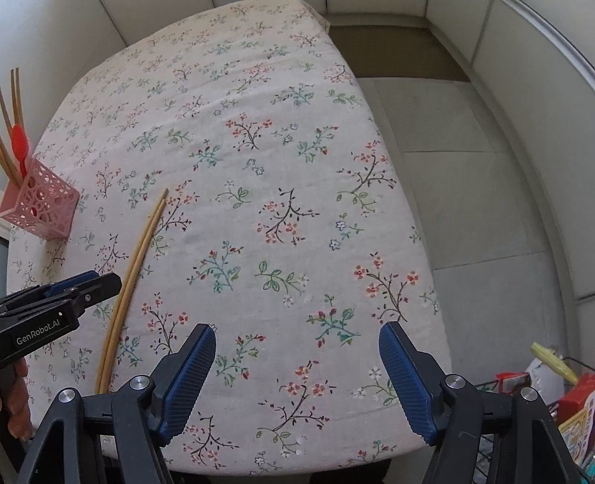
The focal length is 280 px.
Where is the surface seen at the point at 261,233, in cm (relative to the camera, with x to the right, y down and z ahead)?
(-3.2, -1.5, 24.1)

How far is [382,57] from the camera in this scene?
741 mm

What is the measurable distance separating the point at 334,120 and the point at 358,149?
4.6 cm

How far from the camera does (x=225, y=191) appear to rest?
0.850ft

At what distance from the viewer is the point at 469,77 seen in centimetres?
67.4

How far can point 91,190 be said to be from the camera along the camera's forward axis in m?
0.288

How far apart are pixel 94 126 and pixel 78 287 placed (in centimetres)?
36.1

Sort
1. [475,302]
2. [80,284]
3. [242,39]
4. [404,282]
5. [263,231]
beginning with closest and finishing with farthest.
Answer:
1. [80,284]
2. [404,282]
3. [263,231]
4. [242,39]
5. [475,302]

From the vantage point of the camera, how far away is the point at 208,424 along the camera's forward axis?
0.195 meters

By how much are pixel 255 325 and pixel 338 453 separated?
129 mm

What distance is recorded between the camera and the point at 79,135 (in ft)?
1.129

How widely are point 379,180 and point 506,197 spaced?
550 mm

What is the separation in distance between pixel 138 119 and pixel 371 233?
35.7 cm

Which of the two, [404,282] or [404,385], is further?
[404,282]

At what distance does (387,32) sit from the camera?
0.797 meters

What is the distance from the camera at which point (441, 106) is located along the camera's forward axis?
653 millimetres

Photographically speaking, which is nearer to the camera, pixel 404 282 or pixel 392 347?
pixel 392 347

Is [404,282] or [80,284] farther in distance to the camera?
[404,282]

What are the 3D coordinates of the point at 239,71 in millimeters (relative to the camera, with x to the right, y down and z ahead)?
(-83, -252, 325)

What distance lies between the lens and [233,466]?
0.593 ft

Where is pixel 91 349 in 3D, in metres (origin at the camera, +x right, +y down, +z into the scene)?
(-0.223, 0.107, 0.223)

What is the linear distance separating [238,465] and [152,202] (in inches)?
10.73

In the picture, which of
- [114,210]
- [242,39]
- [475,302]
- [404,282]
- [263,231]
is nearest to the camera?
[404,282]
